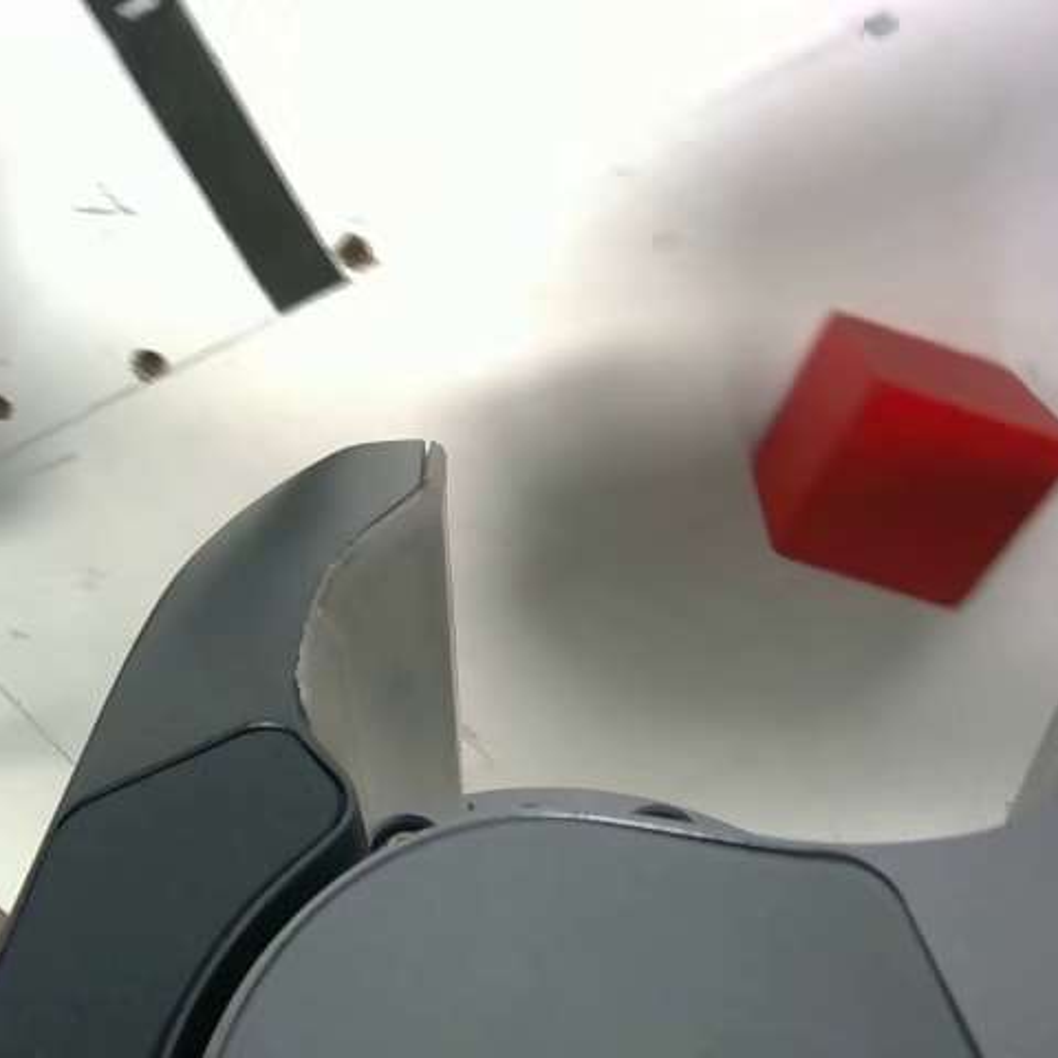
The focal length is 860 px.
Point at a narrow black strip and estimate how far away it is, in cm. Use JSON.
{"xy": [223, 153], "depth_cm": 18.9}
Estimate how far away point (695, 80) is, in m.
0.165
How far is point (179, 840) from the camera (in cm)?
6.7
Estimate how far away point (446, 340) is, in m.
0.204
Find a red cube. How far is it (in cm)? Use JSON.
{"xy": [913, 459], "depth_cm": 15.6}
